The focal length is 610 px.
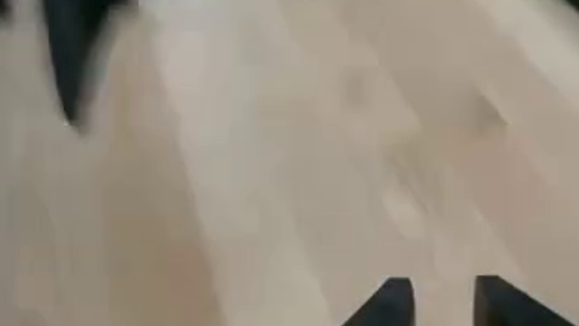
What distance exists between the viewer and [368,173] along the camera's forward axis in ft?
1.098

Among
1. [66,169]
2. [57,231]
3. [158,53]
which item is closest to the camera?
[57,231]

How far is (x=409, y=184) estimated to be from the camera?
32.6cm

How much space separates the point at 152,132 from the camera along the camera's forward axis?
375mm

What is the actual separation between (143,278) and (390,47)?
22.4cm

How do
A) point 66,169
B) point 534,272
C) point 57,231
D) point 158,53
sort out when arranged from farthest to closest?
point 158,53 → point 66,169 → point 57,231 → point 534,272

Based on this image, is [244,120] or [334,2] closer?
[244,120]

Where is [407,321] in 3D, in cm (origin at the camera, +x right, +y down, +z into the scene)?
(1.6, 2.2, 8.2)

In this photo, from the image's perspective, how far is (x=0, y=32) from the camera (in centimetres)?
46.3

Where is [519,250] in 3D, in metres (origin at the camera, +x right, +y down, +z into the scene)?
(0.115, 0.043, 0.287)

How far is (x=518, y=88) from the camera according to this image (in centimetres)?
37.3

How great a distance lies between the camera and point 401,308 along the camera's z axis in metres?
0.087

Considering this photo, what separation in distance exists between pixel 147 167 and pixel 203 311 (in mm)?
103

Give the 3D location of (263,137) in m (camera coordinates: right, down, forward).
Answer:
(-0.014, -0.015, 0.362)

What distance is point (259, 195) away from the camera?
0.330 m

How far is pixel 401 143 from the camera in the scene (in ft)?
1.144

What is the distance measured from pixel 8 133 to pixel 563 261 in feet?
1.053

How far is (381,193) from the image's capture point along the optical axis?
0.323 meters

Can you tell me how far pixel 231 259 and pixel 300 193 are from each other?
0.053 m

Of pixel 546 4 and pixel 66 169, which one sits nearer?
pixel 66 169

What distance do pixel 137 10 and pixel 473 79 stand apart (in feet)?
0.823

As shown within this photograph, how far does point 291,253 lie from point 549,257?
128mm
